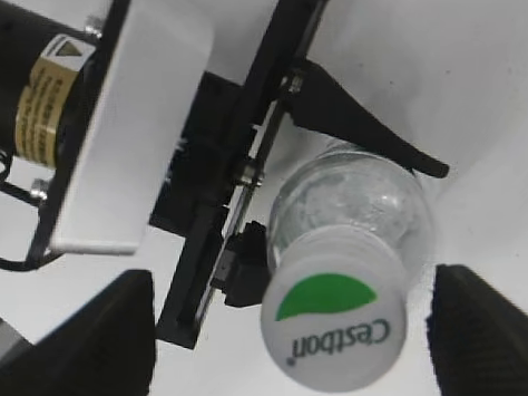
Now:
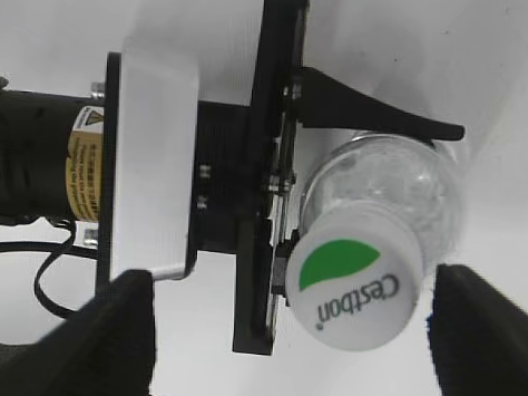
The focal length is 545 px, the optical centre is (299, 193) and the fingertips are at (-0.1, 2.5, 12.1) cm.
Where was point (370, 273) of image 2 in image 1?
[361, 315]
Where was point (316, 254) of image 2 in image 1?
[305, 284]
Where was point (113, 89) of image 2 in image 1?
[112, 31]
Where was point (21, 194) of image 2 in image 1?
out of view
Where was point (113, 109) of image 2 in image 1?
[105, 54]
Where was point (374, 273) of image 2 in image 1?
[366, 316]
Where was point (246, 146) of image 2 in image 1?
[229, 128]
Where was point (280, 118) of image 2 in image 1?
[267, 106]
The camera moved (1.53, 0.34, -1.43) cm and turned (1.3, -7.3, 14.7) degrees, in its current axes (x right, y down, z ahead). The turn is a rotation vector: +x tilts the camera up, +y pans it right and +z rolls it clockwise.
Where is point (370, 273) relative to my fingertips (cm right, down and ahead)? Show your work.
Same point in image 1: (361, 315)
Lens distortion: small
With the camera's turn undone = (361, 315) rotated by (-1.3, 7.3, -14.7) degrees = (464, 302)
Shift in x = 464 − 370 = 94 px
Pixels from centre = 464 − 299 = 165 px
Depth = (focal length × move right − pixels from centre × move ahead) / shift = (545 × 1.53 − 165 × (-1.43)) / 94 = (833.85 − (-235.95)) / 94 = 1069.8 / 94 = 11.4 cm
Right of the camera = (x − centre x) × depth / focal length = (370 − 299) × 11.4 / 545 = 1.5 cm
Down from the camera = (y − centre y) × depth / focal length = (273 − 193) × 11.4 / 545 = 1.7 cm
Offset = (right, down, depth) − fingertips = (1.5, 1.7, 11.4) − (-0.1, 2.5, 12.1) = (1.6, -0.8, -0.7) cm
Between the fingers? maybe
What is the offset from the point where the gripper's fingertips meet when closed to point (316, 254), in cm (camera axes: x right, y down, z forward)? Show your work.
Same point in image 1: (305, 284)
Lens distortion: small
With the camera's turn undone = (305, 284) rotated by (-1.3, 7.3, -14.7) degrees = (399, 284)
Shift in x = 399 − 316 = 83 px
Pixels from centre = 399 − 299 = 100 px
Depth = (focal length × move right − pixels from centre × move ahead) / shift = (545 × 1.53 − 100 × (-1.43)) / 83 = (833.85 − (-143)) / 83 = 976.85 / 83 = 11.8 cm
Right of the camera = (x − centre x) × depth / focal length = (316 − 299) × 11.8 / 545 = 0.4 cm
Down from the camera = (y − centre y) × depth / focal length = (254 − 193) × 11.8 / 545 = 1.3 cm
Offset = (right, down, depth) − fingertips = (0.4, 1.3, 11.8) − (-0.1, 2.5, 12.1) = (0.5, -1.2, -0.3) cm
Between the fingers? maybe
